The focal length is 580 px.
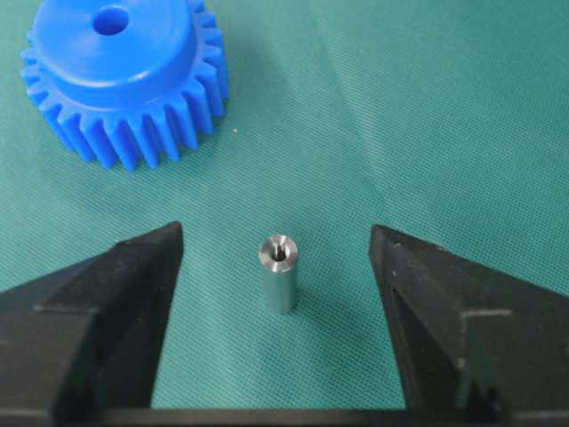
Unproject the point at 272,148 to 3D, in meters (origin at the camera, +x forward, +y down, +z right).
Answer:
(0.241, -0.031, -0.003)

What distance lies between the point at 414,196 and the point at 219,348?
96mm

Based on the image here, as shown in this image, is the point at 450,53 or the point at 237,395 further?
the point at 450,53

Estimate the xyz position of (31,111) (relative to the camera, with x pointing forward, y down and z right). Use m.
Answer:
(0.250, -0.048, -0.108)

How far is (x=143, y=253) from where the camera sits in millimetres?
124

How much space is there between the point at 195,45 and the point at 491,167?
0.417ft

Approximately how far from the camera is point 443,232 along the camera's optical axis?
0.732ft

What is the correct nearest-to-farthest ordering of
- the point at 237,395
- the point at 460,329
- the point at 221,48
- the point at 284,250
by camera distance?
the point at 460,329 → the point at 284,250 → the point at 237,395 → the point at 221,48

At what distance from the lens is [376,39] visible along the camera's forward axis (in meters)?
0.26

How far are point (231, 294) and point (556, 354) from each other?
144mm

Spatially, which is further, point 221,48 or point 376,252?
point 221,48

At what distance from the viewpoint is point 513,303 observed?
100 mm

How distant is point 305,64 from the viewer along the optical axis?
0.26 meters

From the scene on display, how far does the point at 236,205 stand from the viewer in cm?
23.0

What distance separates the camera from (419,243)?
13.5 cm

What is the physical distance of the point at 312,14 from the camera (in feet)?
0.89

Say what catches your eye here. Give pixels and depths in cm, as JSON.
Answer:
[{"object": "green bench", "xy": [428, 116], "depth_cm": 24.6}, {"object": "medium gear", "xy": [124, 79], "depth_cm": 20.2}, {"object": "shaft", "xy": [279, 271], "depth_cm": 16.9}]
